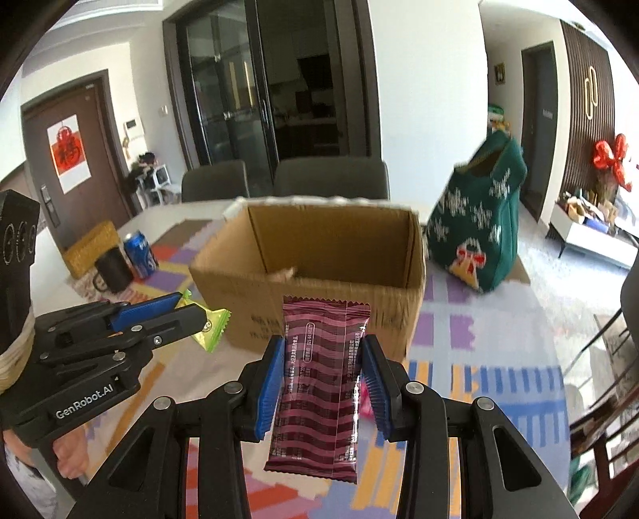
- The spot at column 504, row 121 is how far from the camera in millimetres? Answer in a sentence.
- The camera is 2306 mm from the spot at column 504, row 121.
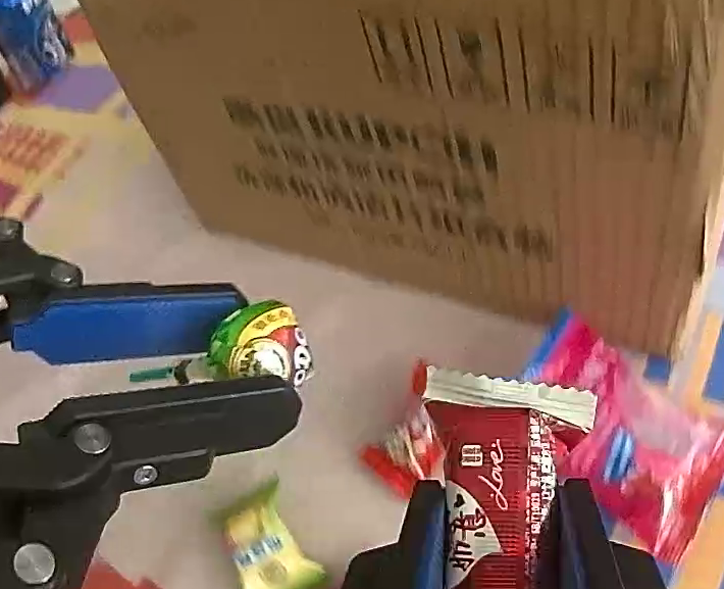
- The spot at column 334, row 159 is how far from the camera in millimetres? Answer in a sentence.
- The camera is 205 mm from the spot at column 334, row 159.
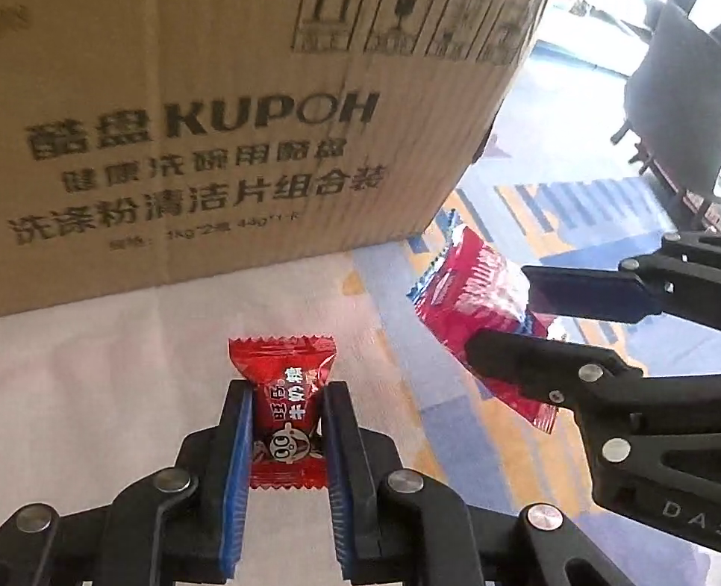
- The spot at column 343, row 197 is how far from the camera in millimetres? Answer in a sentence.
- The camera is 171 mm from the spot at column 343, row 197.
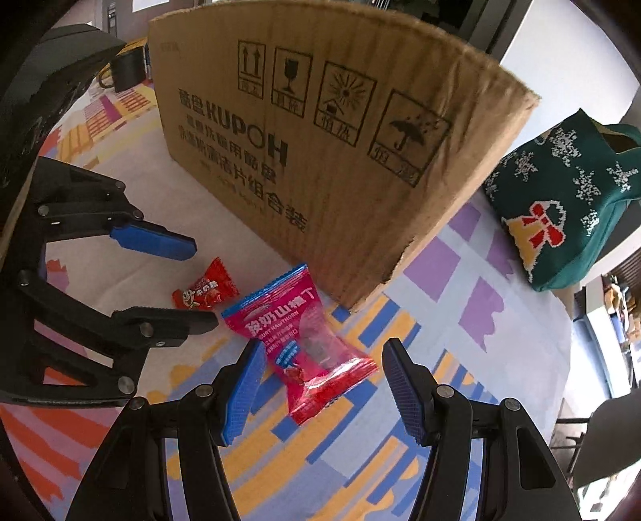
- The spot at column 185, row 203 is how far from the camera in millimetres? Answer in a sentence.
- The camera is 173 mm from the spot at column 185, row 203.
